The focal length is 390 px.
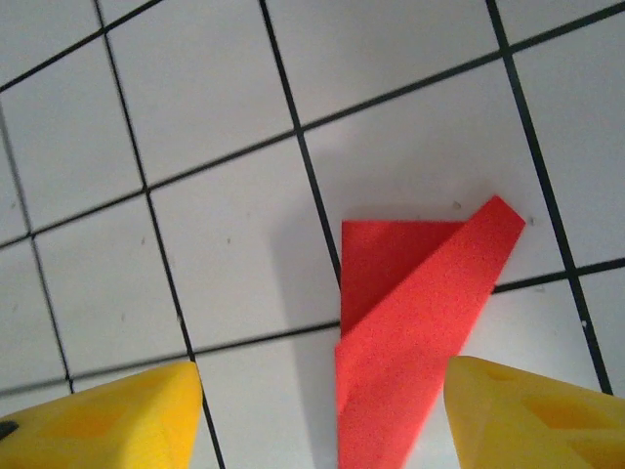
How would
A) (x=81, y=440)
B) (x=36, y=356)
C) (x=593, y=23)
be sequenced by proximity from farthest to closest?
(x=36, y=356)
(x=593, y=23)
(x=81, y=440)

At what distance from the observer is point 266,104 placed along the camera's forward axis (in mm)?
201

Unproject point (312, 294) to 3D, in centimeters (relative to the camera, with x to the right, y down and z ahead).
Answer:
(0.0, 2.9, 20.0)

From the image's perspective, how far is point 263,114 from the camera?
0.662 ft

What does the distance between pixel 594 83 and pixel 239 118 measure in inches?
6.40

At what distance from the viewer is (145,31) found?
8.67 inches

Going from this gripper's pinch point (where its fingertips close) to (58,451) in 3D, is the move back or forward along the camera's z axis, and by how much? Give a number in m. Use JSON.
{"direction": "back", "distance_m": 0.035}

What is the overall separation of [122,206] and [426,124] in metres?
0.180

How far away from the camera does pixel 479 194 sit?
6.82 inches

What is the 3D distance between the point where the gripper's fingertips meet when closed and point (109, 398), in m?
0.046

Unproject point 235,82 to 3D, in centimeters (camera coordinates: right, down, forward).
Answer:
(-4.1, -8.3, 20.5)

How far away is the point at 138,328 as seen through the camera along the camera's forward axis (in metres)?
0.235

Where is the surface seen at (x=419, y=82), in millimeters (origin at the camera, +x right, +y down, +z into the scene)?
(50, -72, 178)

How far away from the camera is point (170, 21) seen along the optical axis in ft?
0.706

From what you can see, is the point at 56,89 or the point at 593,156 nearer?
the point at 593,156

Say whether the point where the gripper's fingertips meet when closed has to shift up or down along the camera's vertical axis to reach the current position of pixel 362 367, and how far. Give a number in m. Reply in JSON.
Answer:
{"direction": "down", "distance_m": 0.028}

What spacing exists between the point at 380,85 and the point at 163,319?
0.580 feet

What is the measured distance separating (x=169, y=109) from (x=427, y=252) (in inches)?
6.36

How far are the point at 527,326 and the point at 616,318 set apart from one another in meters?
0.034

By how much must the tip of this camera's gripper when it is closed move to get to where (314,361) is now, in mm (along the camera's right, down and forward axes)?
(-1, 30, 109)

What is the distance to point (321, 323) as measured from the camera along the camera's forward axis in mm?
199

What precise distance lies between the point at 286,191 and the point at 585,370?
0.519 ft

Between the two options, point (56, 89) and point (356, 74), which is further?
point (56, 89)

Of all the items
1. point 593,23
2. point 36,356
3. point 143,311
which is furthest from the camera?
point 36,356

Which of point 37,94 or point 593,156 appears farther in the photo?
point 37,94

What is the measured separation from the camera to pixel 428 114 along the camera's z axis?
0.582 feet

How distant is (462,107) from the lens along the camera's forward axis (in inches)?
6.81
